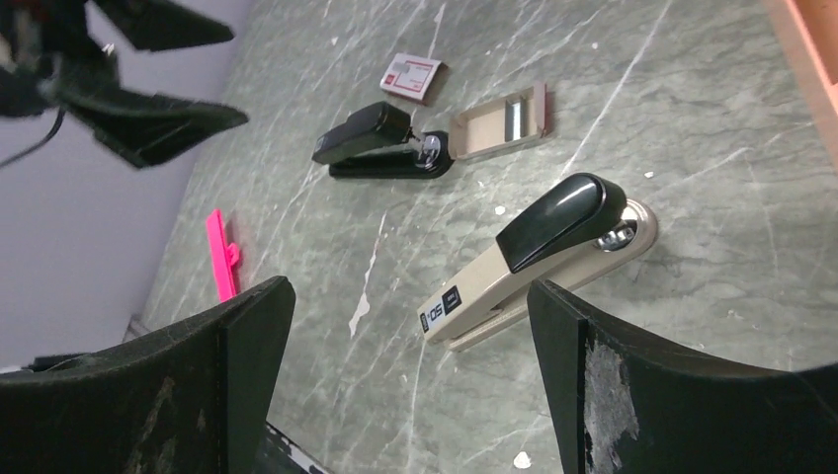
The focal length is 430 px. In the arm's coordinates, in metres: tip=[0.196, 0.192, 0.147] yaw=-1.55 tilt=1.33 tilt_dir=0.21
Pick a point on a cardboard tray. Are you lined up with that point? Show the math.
Cardboard tray: at (481, 135)
Going straight down, the gripper lands at: (566, 339)
Gap right in the picture: about -0.046 m
Gap up in the picture: about 0.161 m
Picture right, in the arm's axes = (cos(yaw), sin(yaw)) = (cos(-1.55), sin(-1.55)) = (0.021, -1.000)
Picture up, in the arm's axes = (-sin(yaw), cos(yaw)) = (1.000, 0.021)
Move = gap right * picture right + gap up * picture up = -0.046 * (0.021, -1.000) + 0.161 * (1.000, 0.021) = (0.160, 0.049) m
Goal = tip + move = (0.196, 0.192) + (0.160, 0.049) = (0.356, 0.241) m
Length of the move = sqrt(0.160^2 + 0.049^2) = 0.167 m
Lined up (within 0.02 m)? 0.167 >= 0.02, so no
